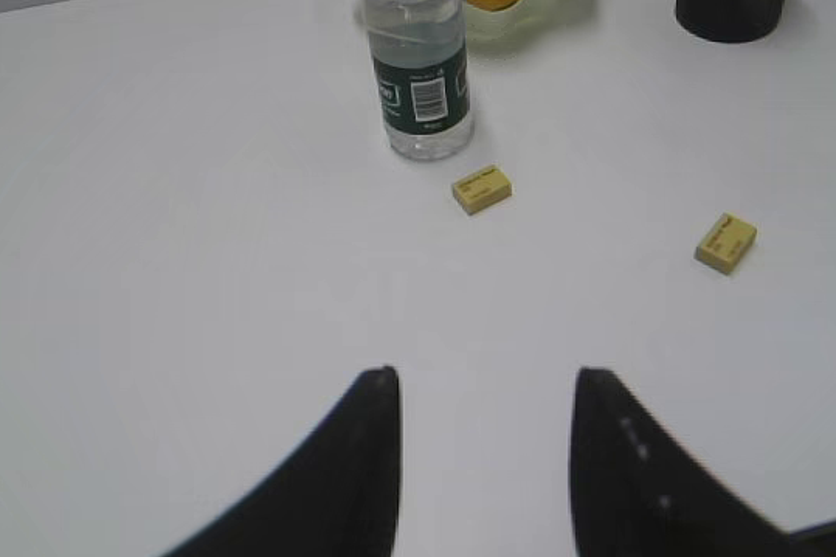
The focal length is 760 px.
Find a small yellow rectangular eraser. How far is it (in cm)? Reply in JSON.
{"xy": [731, 238], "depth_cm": 43.2}
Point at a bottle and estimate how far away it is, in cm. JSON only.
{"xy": [413, 5], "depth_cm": 42.3}
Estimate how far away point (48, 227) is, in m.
0.483
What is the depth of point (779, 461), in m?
0.354
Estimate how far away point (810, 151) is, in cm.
49.1
